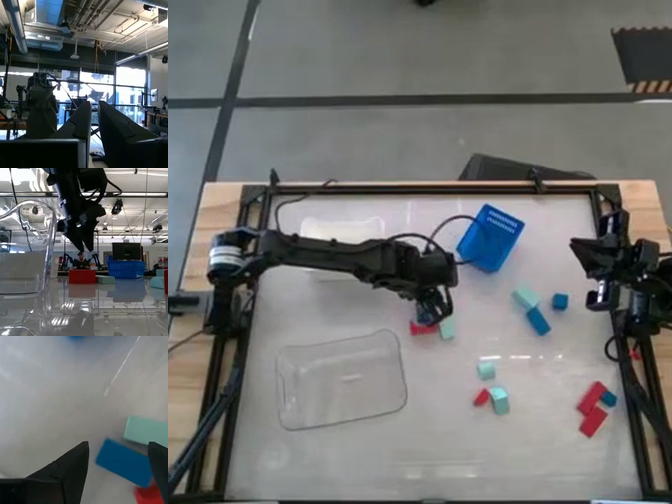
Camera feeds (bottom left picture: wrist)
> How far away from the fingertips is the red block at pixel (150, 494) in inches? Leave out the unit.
4.3
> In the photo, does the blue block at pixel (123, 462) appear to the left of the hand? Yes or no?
No.
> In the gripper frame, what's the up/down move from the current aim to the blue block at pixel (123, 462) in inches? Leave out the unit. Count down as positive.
2.1
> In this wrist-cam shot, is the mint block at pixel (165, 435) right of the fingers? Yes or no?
Yes.
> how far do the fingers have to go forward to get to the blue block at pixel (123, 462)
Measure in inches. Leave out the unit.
2.3
